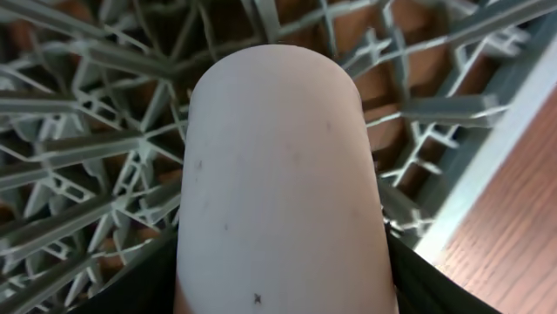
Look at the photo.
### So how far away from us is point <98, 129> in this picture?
8.0 inches

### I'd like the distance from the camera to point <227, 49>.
7.4 inches

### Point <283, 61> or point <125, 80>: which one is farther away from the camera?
point <125, 80>

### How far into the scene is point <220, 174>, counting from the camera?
3.0 inches

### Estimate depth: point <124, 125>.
7.9 inches

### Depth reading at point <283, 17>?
7.6 inches

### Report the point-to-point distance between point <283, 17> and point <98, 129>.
6.1 inches

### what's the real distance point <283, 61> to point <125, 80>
6.0 inches

